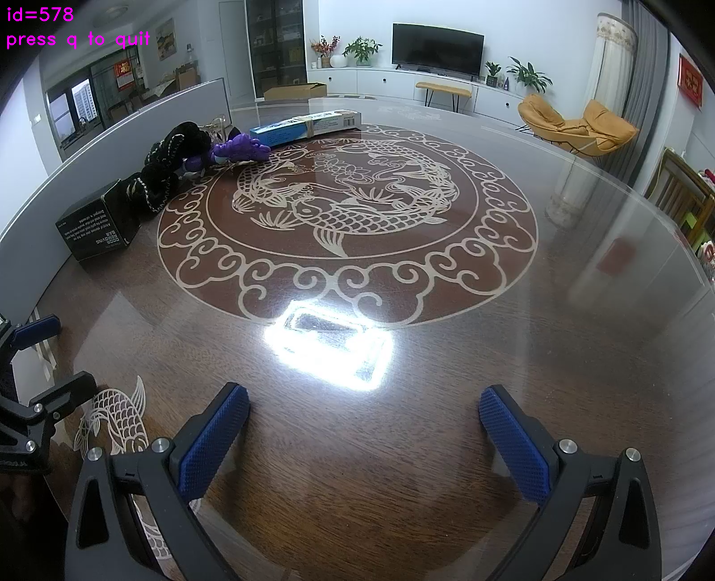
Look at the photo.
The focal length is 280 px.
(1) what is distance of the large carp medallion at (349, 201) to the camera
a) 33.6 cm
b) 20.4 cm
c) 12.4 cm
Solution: b
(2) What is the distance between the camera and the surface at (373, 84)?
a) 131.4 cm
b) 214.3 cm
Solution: b
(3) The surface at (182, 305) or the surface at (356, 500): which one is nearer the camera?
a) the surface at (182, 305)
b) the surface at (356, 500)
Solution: b
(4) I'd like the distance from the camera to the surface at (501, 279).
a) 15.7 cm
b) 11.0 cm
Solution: a
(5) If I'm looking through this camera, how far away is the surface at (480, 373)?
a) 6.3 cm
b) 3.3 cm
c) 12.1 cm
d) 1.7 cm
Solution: c
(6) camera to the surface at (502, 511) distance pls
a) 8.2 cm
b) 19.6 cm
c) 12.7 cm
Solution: a
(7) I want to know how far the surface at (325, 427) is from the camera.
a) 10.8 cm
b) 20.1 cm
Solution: a
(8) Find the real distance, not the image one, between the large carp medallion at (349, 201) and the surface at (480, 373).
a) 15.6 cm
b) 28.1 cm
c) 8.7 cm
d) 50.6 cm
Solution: a
